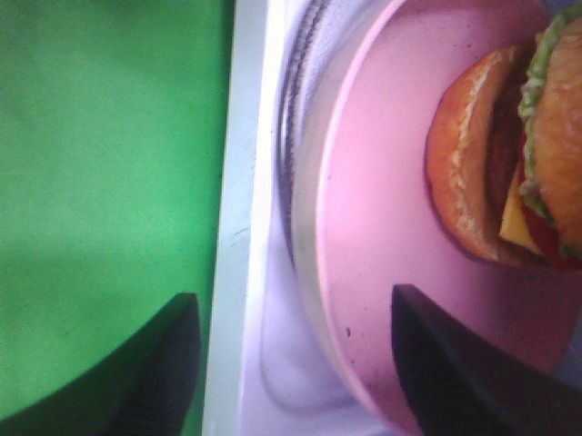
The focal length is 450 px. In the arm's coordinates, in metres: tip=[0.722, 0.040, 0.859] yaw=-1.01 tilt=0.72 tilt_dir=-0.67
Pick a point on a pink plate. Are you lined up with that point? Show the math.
Pink plate: at (368, 235)
Where the gripper would land if lowered vertically: (138, 247)
Gap right in the image: about 0.081 m
Gap up in the image: about 0.005 m
Image right, in the arm's axes = (cos(yaw), sin(yaw)) = (cos(-1.01), sin(-1.01)) = (0.532, -0.847)
Image up, in the arm's axes = (-sin(yaw), cos(yaw)) = (0.847, 0.532)
Move = gap right * image right + gap up * image up = 0.081 * (0.532, -0.847) + 0.005 * (0.847, 0.532) = (0.047, -0.066) m
New position = tip + move = (0.722, 0.040) + (0.047, -0.066) = (0.769, -0.026) m
Length of the move = sqrt(0.047^2 + (-0.066)^2) = 0.081 m
Lined up (within 0.02 m)? 0.081 >= 0.02, so no
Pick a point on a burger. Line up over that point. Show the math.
Burger: at (504, 140)
Where the gripper would land if lowered vertically: (138, 247)
Gap right in the image: about 0.129 m
Gap up in the image: about 0.047 m
Image right, in the arm's axes = (cos(yaw), sin(yaw)) = (cos(-1.01), sin(-1.01)) = (0.532, -0.847)
Image up, in the arm's axes = (-sin(yaw), cos(yaw)) = (0.847, 0.532)
Move = gap right * image right + gap up * image up = 0.129 * (0.532, -0.847) + 0.047 * (0.847, 0.532) = (0.108, -0.084) m
New position = tip + move = (0.722, 0.040) + (0.108, -0.084) = (0.830, -0.044) m
Length of the move = sqrt(0.108^2 + (-0.084)^2) = 0.137 m
Lined up already (within 0.02 m)? 0.137 >= 0.02, so no
